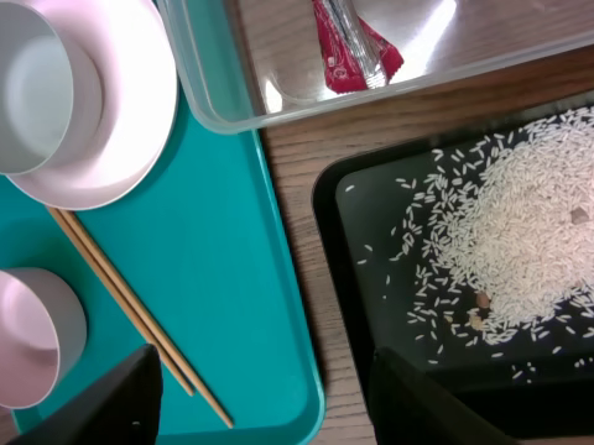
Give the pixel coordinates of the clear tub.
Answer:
(232, 113)

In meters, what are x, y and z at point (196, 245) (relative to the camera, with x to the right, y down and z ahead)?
(-0.079, 0.018, 0.309)

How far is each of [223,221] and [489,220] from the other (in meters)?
0.182

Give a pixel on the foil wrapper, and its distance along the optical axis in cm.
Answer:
(354, 51), 24.0 cm

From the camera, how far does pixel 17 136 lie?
312 millimetres

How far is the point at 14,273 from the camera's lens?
0.974 feet

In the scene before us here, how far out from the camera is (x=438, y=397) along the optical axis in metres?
0.071

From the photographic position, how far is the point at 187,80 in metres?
0.190

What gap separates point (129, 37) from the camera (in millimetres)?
287

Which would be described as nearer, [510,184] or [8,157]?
[510,184]

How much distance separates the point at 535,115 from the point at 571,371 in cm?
16.5

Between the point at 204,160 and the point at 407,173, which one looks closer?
the point at 407,173

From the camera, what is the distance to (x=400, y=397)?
0.076 m

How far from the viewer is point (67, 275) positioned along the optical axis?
13.30 inches

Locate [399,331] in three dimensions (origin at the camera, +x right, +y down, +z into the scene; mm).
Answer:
(71, 77, 290)

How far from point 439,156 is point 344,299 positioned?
0.379ft

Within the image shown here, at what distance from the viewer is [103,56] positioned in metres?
0.294

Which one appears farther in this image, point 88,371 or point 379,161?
point 88,371
